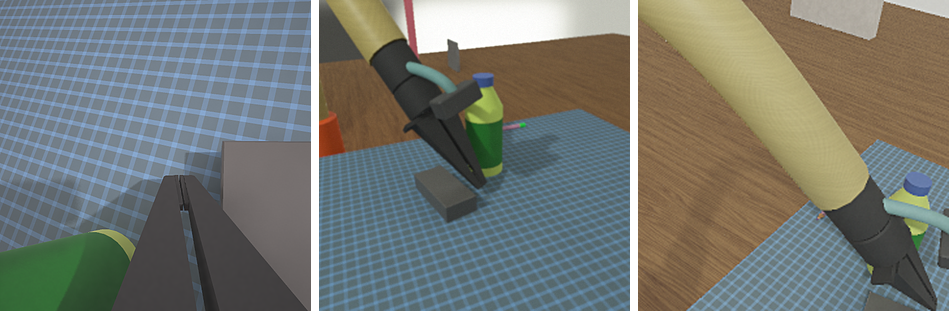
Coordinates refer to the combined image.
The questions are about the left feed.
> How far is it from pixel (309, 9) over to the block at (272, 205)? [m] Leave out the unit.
0.137
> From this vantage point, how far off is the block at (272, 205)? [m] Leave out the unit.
0.091
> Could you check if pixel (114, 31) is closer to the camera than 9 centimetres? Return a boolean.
false
